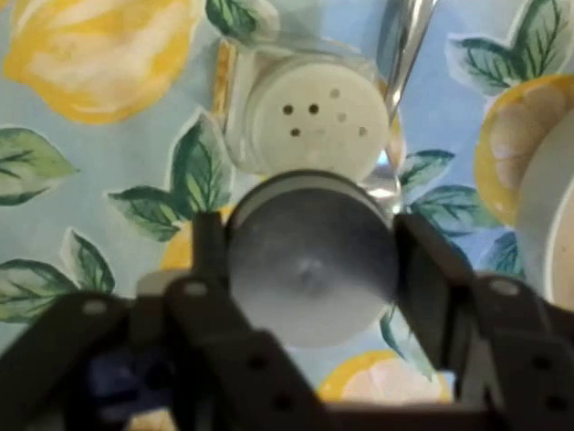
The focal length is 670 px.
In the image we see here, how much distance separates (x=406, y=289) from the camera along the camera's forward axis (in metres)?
0.17

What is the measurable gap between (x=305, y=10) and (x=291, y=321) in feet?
0.52

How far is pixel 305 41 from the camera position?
10.59 inches

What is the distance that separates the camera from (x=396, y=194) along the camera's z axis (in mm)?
296

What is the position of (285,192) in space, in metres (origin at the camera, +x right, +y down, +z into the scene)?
(-0.001, -0.006, 0.157)

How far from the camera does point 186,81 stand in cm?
27.8

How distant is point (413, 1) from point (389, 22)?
0.01m

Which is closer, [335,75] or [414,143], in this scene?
[335,75]

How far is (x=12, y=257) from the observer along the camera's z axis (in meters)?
0.29

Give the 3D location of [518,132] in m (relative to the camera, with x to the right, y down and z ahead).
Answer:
(0.101, -0.037, 0.312)

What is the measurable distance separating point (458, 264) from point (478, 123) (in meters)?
0.18

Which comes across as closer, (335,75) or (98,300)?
(98,300)

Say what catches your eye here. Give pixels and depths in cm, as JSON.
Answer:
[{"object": "lid", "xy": [312, 278], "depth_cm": 16.3}]

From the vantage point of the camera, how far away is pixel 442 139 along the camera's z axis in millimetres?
307

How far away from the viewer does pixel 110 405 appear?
4.56 inches

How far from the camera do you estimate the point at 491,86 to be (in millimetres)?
302

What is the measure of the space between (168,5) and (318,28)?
0.06m

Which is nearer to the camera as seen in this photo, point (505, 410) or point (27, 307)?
point (505, 410)
